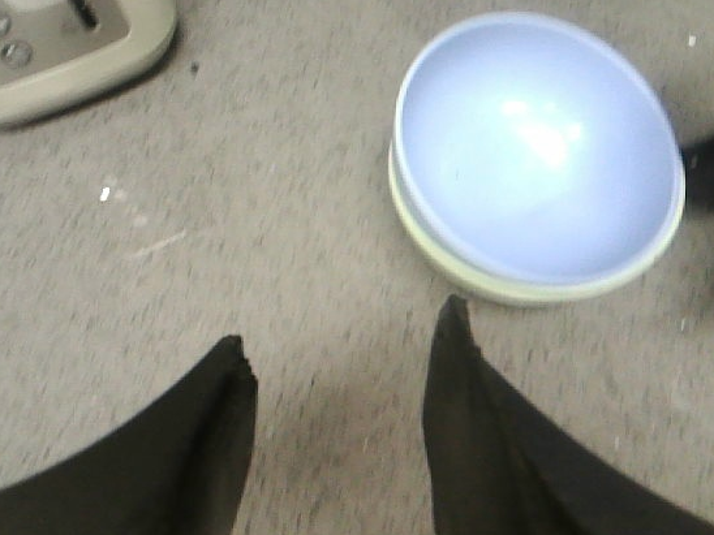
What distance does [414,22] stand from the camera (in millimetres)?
403

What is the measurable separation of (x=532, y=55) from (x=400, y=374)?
0.173 metres

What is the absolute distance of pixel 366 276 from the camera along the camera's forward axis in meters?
0.334

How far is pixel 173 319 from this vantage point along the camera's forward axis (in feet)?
1.071

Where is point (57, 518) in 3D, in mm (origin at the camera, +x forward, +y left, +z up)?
(64, 29, -25)

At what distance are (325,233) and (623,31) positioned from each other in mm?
227

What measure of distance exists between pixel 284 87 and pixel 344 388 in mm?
188

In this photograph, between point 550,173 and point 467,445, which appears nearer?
point 467,445

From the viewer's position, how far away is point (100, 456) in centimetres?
7.8

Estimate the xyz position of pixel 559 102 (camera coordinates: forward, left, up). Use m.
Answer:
(0.336, -0.107, 0.087)

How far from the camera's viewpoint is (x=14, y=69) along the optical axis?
32.9 centimetres

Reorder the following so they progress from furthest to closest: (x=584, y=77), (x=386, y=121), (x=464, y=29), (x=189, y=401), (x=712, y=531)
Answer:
1. (x=386, y=121)
2. (x=584, y=77)
3. (x=464, y=29)
4. (x=189, y=401)
5. (x=712, y=531)

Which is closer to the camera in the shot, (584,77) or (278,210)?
(584,77)

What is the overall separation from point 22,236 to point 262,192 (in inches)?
5.18

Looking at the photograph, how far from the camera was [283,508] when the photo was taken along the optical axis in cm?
29.0

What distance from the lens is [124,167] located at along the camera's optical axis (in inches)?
14.38

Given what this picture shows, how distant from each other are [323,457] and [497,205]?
15.6cm

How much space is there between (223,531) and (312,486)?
201 millimetres

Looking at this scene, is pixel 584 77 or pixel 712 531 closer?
pixel 712 531

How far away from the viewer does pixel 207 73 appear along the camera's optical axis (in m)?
0.391

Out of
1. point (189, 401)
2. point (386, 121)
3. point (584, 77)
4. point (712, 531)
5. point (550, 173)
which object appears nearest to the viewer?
point (712, 531)

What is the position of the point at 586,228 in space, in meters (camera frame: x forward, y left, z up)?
(0.322, -0.115, 0.020)

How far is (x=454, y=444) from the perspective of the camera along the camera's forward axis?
110mm
